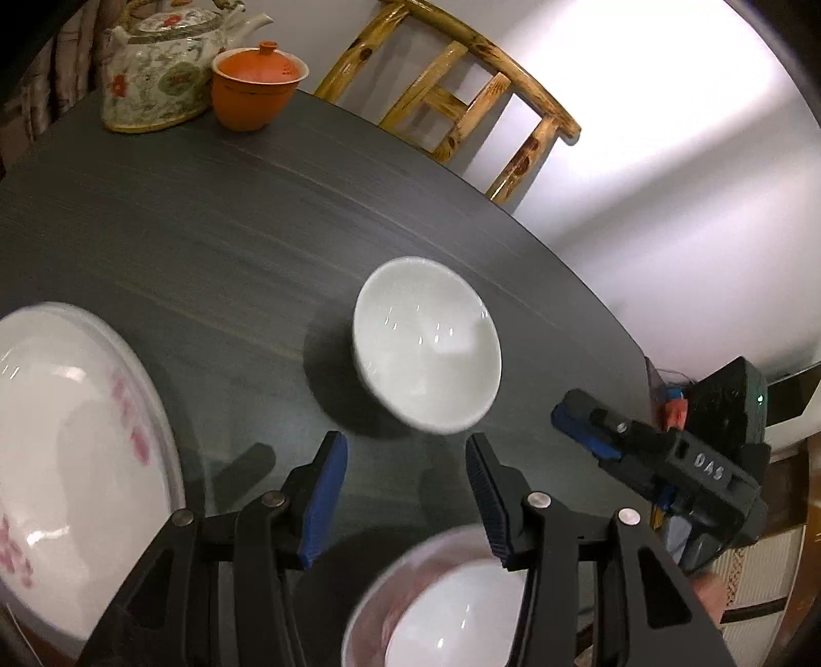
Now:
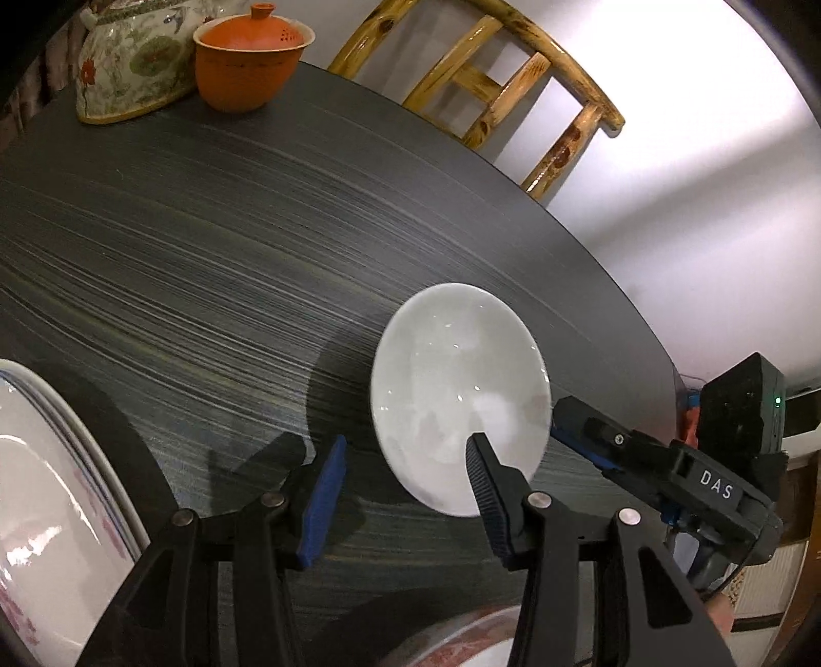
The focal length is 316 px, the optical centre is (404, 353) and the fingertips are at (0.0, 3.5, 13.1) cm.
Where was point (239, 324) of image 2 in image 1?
[239, 313]
